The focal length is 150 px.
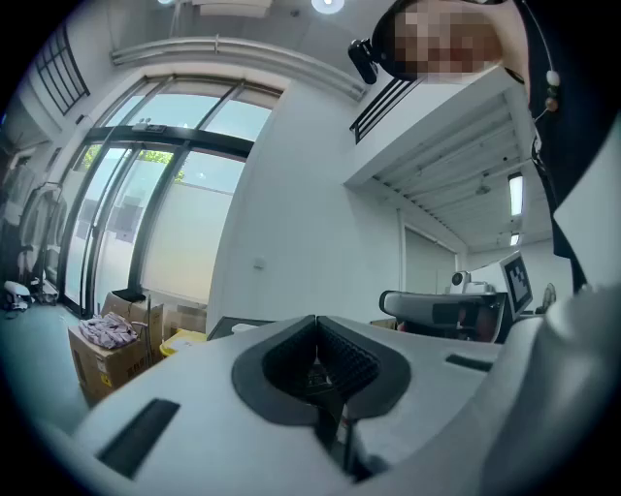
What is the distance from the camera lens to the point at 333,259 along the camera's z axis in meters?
1.493

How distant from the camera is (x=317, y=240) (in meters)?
1.458

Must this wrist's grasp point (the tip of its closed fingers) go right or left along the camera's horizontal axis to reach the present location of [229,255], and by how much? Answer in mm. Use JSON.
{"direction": "left", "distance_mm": 689}

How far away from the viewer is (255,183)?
51.25 inches

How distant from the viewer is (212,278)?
1.040 meters

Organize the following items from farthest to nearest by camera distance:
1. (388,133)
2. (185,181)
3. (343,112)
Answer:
(343,112) > (185,181) > (388,133)

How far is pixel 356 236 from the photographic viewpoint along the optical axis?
166.2cm

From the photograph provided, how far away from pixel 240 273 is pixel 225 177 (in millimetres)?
1169

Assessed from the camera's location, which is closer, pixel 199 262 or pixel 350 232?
pixel 199 262

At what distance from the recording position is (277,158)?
143.2 cm

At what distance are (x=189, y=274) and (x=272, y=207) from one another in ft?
3.545

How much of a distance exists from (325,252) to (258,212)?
0.752 meters

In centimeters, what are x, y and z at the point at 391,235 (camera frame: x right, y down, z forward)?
(114.2, -15.1, 193.0)

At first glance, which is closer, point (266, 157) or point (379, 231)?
point (266, 157)

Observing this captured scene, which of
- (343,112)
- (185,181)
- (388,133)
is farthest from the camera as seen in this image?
(343,112)

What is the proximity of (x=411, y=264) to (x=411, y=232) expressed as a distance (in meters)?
0.597

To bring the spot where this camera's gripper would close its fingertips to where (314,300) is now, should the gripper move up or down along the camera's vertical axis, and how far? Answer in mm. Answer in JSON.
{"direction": "down", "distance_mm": 465}

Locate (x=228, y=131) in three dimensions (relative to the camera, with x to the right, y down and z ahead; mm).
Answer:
(-1110, -1550, 1500)

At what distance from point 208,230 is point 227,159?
93.5 centimetres

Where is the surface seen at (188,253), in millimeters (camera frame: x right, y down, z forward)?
(-1244, 70, 1229)

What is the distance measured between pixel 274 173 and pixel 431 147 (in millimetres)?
1702

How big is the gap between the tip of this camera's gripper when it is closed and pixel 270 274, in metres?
1.191

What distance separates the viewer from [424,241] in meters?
2.461

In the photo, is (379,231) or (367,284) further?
(379,231)

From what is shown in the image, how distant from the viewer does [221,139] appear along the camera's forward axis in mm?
1403

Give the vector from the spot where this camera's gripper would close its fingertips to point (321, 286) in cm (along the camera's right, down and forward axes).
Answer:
(9.2, 33.6, 128.2)

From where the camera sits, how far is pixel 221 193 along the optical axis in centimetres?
143.7
